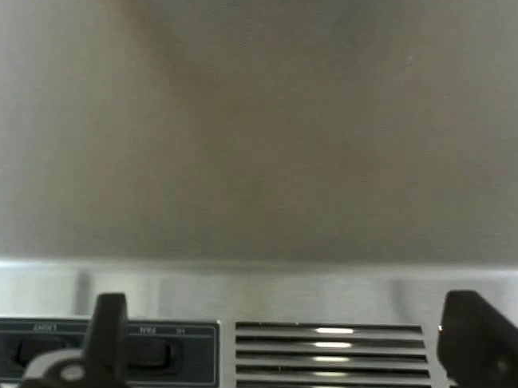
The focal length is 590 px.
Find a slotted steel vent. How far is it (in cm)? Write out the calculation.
Pixel: (294, 357)
Edges: (236, 355), (427, 360)
Size in pixels = √((427 - 236)² + (360 - 355)²) = 191 px
True size ≈ 8.2 cm
Distance = focal length · true size / size in pixels = 590 · 8.2 / 191 = 25.3 cm
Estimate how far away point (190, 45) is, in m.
0.20
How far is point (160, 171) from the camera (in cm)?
23.6
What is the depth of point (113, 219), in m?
0.26
